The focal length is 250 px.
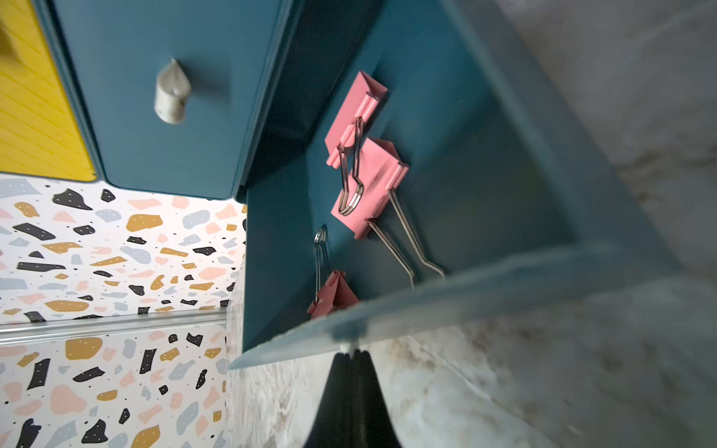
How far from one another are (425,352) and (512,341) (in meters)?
0.043

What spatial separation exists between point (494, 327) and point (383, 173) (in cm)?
7.9

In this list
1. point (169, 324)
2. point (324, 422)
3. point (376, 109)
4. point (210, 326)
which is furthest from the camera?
point (210, 326)

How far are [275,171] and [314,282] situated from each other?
91mm

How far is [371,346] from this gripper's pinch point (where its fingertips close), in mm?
66

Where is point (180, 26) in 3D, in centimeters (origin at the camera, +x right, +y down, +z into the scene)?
(-6.5, -6.9, 9.5)

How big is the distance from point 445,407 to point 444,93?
0.414 feet

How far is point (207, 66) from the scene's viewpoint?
0.355ft

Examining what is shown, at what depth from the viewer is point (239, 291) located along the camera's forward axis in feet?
1.875

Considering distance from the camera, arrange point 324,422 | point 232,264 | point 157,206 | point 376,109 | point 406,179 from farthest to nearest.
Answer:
1. point 232,264
2. point 157,206
3. point 376,109
4. point 406,179
5. point 324,422

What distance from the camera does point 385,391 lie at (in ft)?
0.471

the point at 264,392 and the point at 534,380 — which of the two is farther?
the point at 264,392

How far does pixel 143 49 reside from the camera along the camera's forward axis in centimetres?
9.8

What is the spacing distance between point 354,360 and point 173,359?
799 millimetres

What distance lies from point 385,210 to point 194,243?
52.5 cm

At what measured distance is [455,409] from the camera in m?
0.106

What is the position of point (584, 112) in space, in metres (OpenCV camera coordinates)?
(0.071, -0.031, 0.076)

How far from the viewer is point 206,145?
0.476 feet

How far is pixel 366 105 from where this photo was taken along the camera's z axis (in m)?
0.141

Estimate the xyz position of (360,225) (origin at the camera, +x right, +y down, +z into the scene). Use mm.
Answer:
(4, 2, 146)

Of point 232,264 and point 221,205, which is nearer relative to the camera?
point 221,205

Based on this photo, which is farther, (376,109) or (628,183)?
(376,109)

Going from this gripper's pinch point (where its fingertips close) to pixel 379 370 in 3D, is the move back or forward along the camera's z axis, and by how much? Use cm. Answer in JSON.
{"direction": "forward", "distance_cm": 5.3}

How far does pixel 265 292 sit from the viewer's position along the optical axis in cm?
17.4

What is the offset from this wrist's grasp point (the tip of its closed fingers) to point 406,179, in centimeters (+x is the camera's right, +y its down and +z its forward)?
(2.6, -7.1, 3.0)

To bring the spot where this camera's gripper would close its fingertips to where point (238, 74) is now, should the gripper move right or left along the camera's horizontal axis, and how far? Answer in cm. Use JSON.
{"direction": "left", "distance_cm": 5.3}

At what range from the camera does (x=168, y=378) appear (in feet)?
2.081
